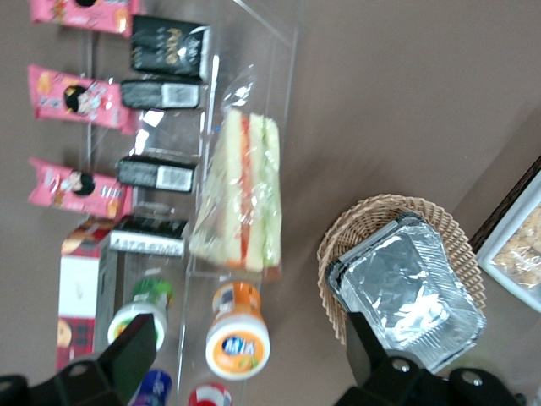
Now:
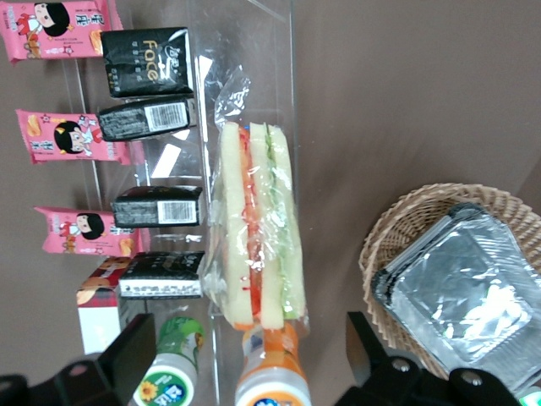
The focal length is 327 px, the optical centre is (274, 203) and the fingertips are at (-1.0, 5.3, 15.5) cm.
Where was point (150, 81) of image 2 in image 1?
[167, 64]
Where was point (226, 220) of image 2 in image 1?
[224, 185]
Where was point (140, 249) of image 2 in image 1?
[126, 212]
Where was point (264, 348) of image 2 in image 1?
[234, 301]
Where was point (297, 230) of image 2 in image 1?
[280, 202]
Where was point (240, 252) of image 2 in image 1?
[234, 210]
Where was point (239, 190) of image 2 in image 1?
[238, 163]
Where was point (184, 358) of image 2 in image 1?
[158, 310]
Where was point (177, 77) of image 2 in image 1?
[192, 65]
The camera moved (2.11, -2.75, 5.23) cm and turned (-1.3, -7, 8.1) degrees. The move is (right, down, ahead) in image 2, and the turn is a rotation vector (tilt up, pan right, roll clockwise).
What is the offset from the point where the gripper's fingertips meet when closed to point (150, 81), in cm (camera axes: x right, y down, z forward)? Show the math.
Match in image 1: (167, 64)
Lens distortion: small
With the camera's turn undone = (167, 64) rotated by (1.3, 7, -8.1) degrees = (191, 74)
Disparity in x = 191 − 150 = 41 px
Pixels from centre = 191 − 274 = -83 px
Depth = (focal length × move right − pixels from centre × move ahead) / disparity = (327 × 2.11 − (-83) × 5.23) / 41 = (689.97 − (-434.09)) / 41 = 1124.06 / 41 = 27.4 cm
Right of the camera ≈ -10.5 cm
Down from the camera ≈ -10.3 cm
From the fingertips = (right, down, depth) − fingertips = (-10.5, -10.3, 27.4) − (-1.0, 5.3, 15.5) = (-9.5, -15.6, 11.9) cm
Would the fingertips close on that exact spot? no
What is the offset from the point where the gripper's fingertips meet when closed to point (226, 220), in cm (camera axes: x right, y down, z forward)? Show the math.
Match in image 1: (224, 185)
Lens distortion: small
With the camera's turn undone = (224, 185) rotated by (1.3, 7, -8.1) degrees = (262, 182)
Disparity in y = 182 − 220 = -38 px
Pixels from centre = 182 − 203 = -21 px
Depth = (focal length × move down − pixels from centre × move ahead) / disparity = (327 × (-2.75) − (-21) × 5.23) / (-38) = (-899.25 − (-109.83)) / (-38) = -789.42 / (-38) = 20.8 cm
Right of the camera = (x − centre x) × depth / focal length = (226 − 274) × 20.8 / 327 = -3.1 cm
Down from the camera = (y − centre y) × depth / focal length = (220 − 203) × 20.8 / 327 = 1.1 cm
From the fingertips = (right, down, depth) − fingertips = (-3.1, 1.1, 20.8) − (-1.0, 5.3, 15.5) = (-2.1, -4.2, 5.3) cm
Would the fingertips close on that exact spot? no
